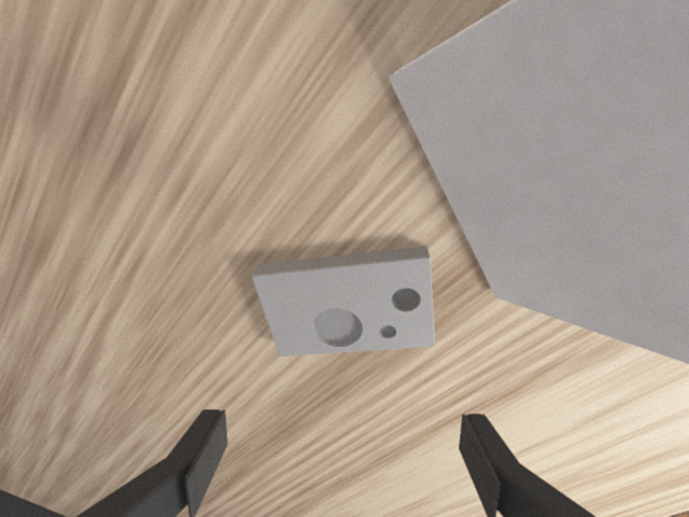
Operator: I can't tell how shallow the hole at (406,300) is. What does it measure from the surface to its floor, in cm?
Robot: 1.0 cm
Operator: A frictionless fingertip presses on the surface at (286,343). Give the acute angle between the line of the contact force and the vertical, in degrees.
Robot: 0°
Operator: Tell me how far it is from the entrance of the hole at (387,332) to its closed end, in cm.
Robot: 0.5 cm
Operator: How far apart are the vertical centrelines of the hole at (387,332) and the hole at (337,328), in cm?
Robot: 3.2 cm
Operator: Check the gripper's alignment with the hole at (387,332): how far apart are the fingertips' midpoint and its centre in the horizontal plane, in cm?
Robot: 3.6 cm
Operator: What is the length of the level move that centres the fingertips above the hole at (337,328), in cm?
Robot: 3.1 cm
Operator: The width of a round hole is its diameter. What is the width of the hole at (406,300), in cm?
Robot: 1.7 cm
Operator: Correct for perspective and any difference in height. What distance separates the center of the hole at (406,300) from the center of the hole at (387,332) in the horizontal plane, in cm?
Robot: 2.7 cm
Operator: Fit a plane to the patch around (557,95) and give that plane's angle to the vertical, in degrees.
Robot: 34°
